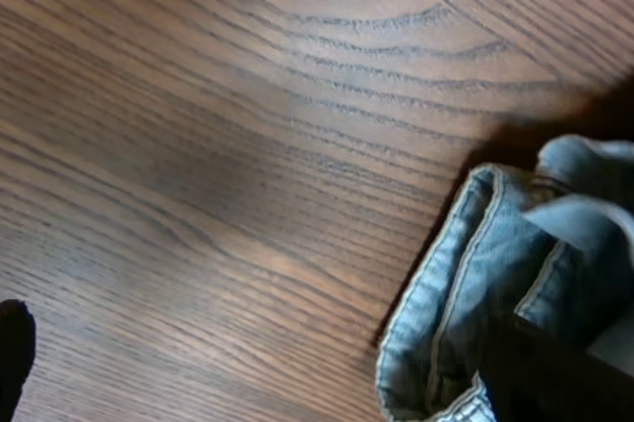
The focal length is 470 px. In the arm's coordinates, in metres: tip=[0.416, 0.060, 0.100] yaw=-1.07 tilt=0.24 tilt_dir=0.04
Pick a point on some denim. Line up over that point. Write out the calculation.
Denim: at (575, 246)
Going straight down, the gripper lands at: (231, 181)
Gap right in the picture ≈ 0.148 m
Gap up in the picture ≈ -0.027 m
Picture right, in the arm's axes = (cos(yaw), sin(yaw)) = (cos(-1.07), sin(-1.07)) = (0.480, -0.877)
Picture up, in the arm's axes = (-sin(yaw), cos(yaw)) = (0.877, 0.480)
Move = gap right × picture right + gap up × picture up = 0.148 × (0.480, -0.877) + (-0.027) × (0.877, 0.480) = (0.047, -0.143) m
Goal = tip + move = (0.416, 0.060) + (0.047, -0.143) = (0.463, -0.083) m
Distance to move = √(0.047² + (-0.143)²) = 0.151 m
Lined up before moving (within 0.02 m)? 0.151 ≥ 0.02, so no
